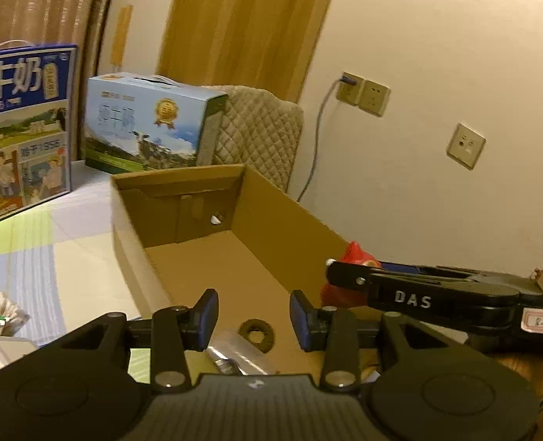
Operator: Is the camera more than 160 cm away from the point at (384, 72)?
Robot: No.
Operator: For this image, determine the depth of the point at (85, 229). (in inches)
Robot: 15.7 in.
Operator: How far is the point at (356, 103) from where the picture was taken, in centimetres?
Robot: 79.1 cm.
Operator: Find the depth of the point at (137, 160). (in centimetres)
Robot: 52.9 cm.
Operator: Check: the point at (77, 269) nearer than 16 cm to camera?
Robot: No.
